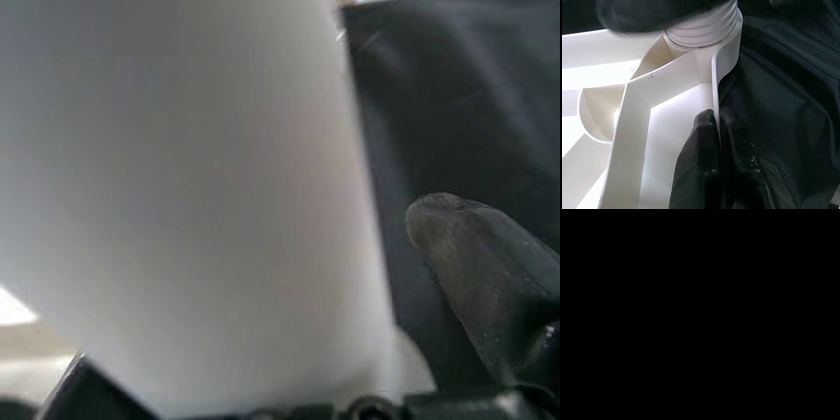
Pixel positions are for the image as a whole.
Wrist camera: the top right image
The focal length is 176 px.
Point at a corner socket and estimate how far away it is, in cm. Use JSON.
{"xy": [701, 30], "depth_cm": 10.3}
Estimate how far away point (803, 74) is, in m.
0.128
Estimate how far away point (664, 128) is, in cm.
13.5
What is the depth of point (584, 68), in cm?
19.0
